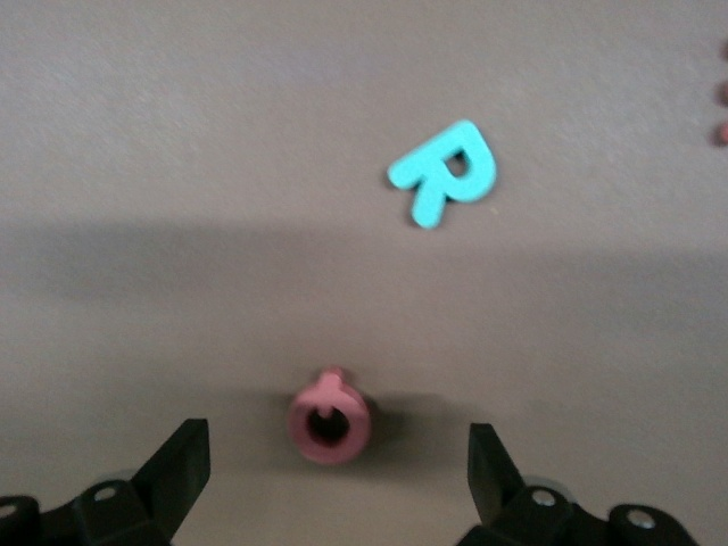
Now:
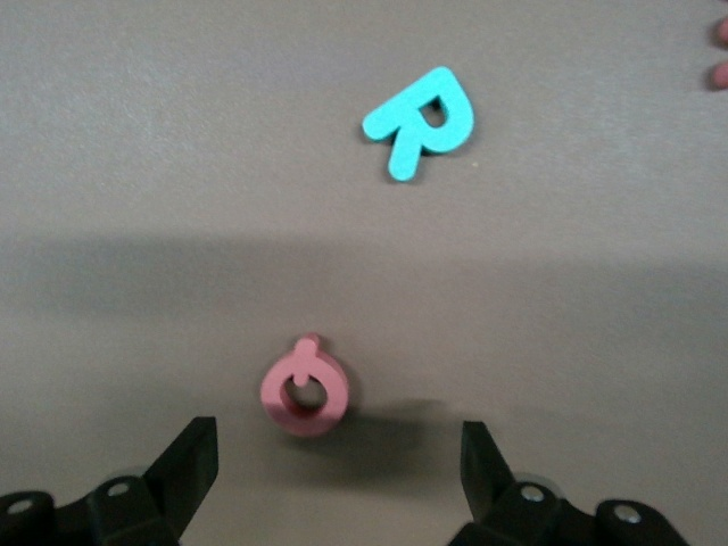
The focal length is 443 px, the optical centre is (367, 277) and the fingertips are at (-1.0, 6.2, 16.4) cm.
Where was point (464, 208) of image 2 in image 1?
[484, 251]
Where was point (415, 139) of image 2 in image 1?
[439, 188]
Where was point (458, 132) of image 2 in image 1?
[480, 182]
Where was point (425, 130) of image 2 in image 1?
[449, 179]
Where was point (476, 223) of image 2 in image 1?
[495, 265]
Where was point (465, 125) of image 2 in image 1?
[487, 176]
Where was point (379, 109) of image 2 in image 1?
[404, 158]
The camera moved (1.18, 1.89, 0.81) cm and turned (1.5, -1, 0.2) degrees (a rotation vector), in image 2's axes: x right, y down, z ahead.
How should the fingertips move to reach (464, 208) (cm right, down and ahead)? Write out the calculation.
In image 1: (484, 251)
Lens distortion: small
With the camera's turn undone = (484, 251) rotated by (-1.5, 1, -0.2) degrees = (492, 262)
Disparity in y = 262 - 208 = 54 px
Pixels from centre = 262 - 277 = -15 px
Depth = (focal length · move down - pixels from centre · move ahead) / disparity = (443 · 1.89 - (-15) · 0.81) / 54 = (837.27 - (-12.15)) / 54 = 849.42 / 54 = 15.7 cm
Right of the camera = (x - centre x) · depth / focal length = (464 - 367) · 15.7 / 443 = 3.4 cm
Down from the camera = (y - centre y) · depth / focal length = (208 - 277) · 15.7 / 443 = -2.4 cm
Offset = (right, down, depth) - fingertips = (3.4, -2.4, 15.7) - (-1.0, 6.2, 16.4) = (4.4, -8.6, -0.7) cm
Between the fingers? no
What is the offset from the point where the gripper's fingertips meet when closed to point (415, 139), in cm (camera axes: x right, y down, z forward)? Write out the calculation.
In image 1: (439, 188)
Lens distortion: small
With the camera's turn undone = (439, 188) rotated by (-1.5, 1, -0.2) degrees = (446, 199)
Disparity in y = 199 - 139 = 60 px
Pixels from centre = 199 - 277 = -78 px
Depth = (focal length · move down - pixels from centre · move ahead) / disparity = (443 · 1.89 - (-78) · 0.81) / 60 = (837.27 - (-63.18)) / 60 = 900.45 / 60 = 15.0 cm
Right of the camera = (x - centre x) · depth / focal length = (415 - 367) · 15.0 / 443 = 1.6 cm
Down from the camera = (y - centre y) · depth / focal length = (139 - 277) · 15.0 / 443 = -4.7 cm
Offset = (right, down, depth) - fingertips = (1.6, -4.7, 15.0) - (-1.0, 6.2, 16.4) = (2.6, -10.9, -1.4) cm
Between the fingers? no
